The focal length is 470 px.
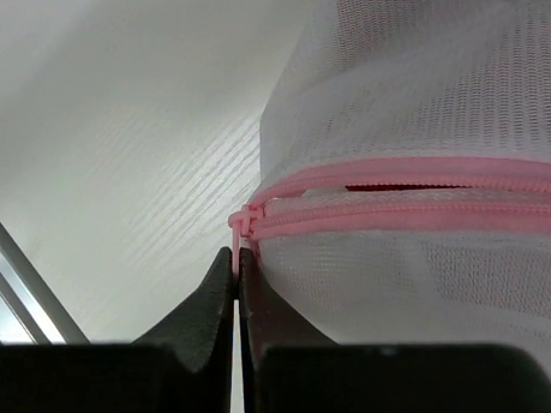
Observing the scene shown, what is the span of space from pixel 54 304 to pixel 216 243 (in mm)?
111

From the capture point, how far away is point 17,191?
0.276 metres

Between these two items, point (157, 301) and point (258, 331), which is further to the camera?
point (157, 301)

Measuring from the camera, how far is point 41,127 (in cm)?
27.1

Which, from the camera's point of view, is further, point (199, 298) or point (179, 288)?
point (179, 288)

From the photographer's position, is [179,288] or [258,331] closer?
[258,331]

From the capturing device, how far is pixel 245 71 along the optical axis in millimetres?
241

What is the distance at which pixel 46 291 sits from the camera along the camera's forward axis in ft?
0.899

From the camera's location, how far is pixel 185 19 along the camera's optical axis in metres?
0.248

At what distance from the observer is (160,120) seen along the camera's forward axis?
9.97 inches

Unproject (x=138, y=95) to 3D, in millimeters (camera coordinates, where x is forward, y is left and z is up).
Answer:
(256, 76, 62)

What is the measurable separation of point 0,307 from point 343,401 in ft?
1.014

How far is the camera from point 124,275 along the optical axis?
10.30 inches

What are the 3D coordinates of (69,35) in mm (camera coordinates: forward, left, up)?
(265, 122, 101)

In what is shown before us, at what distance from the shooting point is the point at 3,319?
28.1 cm

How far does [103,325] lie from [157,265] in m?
0.051

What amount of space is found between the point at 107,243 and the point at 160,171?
5.3 cm

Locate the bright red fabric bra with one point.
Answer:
(412,189)
